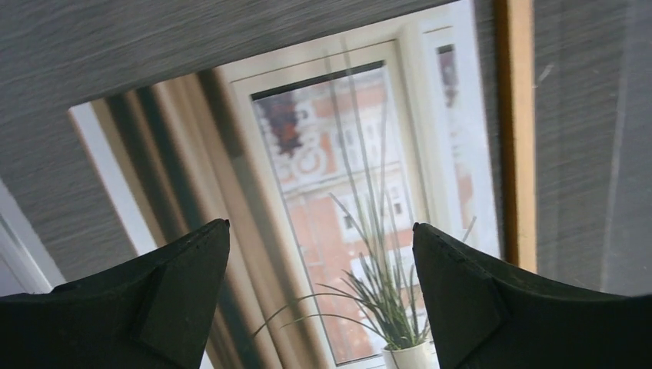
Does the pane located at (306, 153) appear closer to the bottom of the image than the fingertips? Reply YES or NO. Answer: NO.
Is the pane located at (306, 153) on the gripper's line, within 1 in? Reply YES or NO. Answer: NO
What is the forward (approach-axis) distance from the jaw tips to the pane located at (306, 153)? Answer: It's 10.3 cm.
